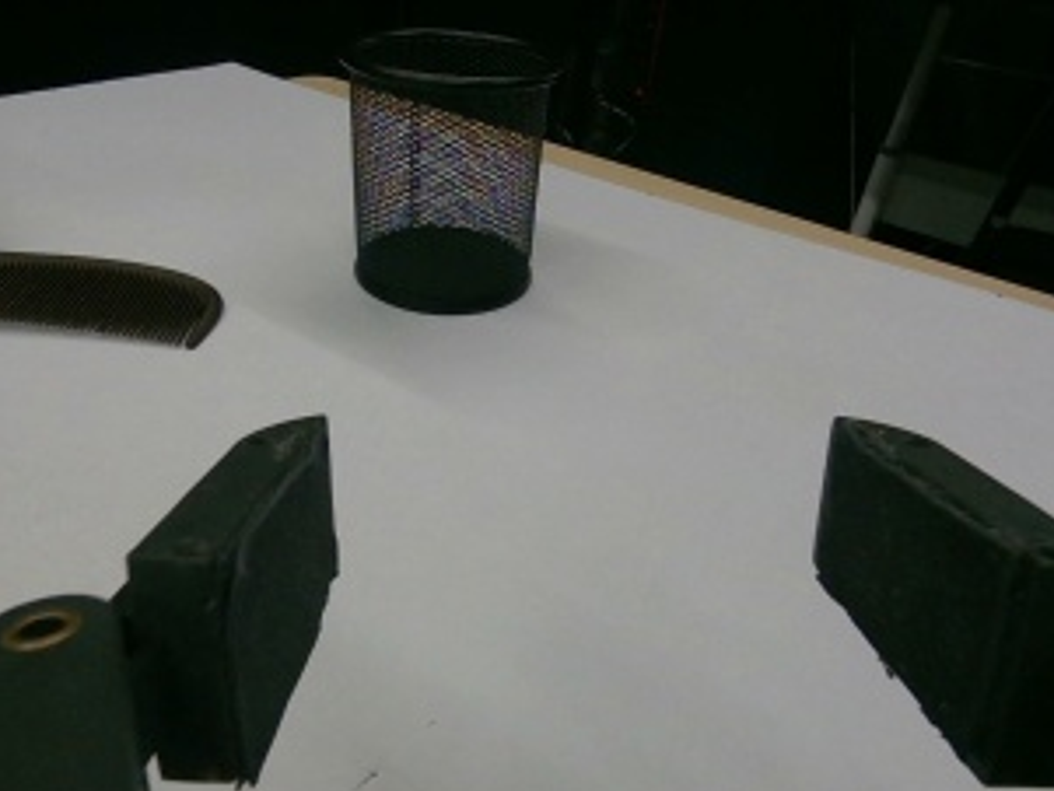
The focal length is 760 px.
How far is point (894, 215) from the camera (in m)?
1.550
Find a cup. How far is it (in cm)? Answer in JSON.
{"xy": [453, 89], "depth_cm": 27.3}
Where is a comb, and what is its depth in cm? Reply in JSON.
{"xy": [99, 295], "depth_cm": 30.9}
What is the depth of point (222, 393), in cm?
27.3
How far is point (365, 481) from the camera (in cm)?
24.3
